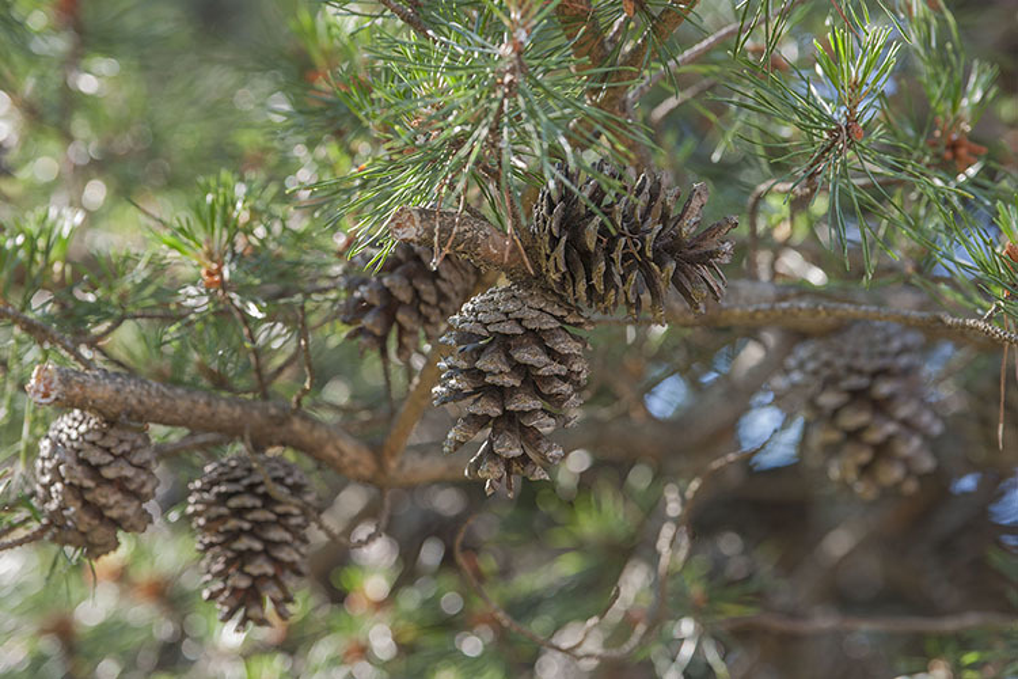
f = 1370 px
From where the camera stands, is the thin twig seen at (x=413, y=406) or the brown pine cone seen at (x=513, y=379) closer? It looks like the brown pine cone is nearer.
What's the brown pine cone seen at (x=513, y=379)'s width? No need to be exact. Somewhere near 4 centimeters.
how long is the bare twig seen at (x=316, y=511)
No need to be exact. Best guess, 5 centimeters.
